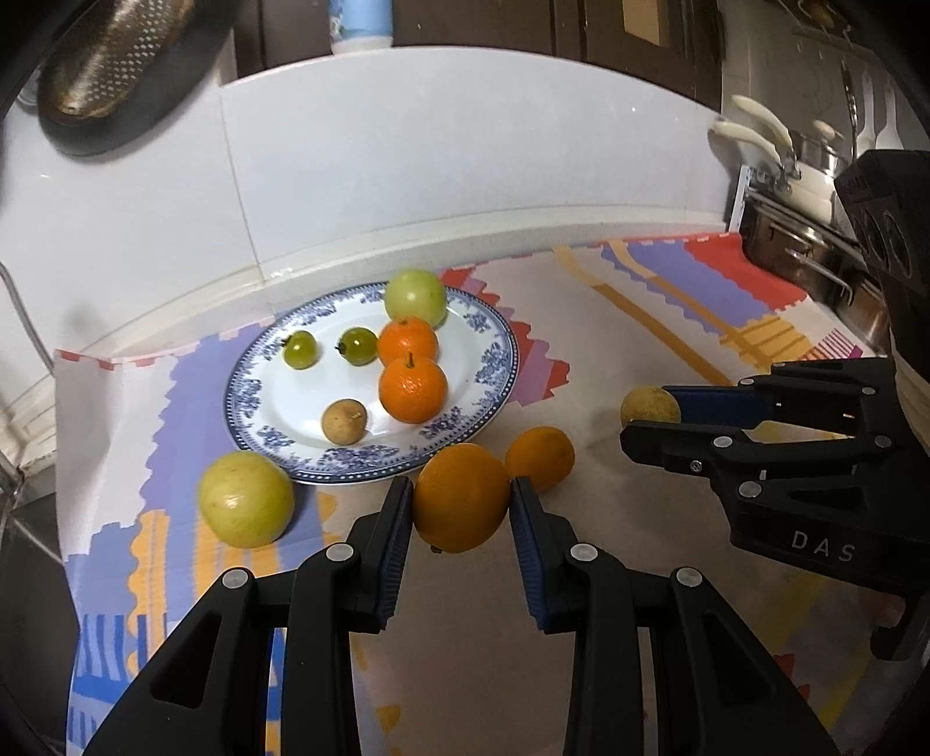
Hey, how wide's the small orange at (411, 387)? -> 39 mm.
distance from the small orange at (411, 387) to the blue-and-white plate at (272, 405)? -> 109 mm.
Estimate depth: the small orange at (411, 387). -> 195 mm.
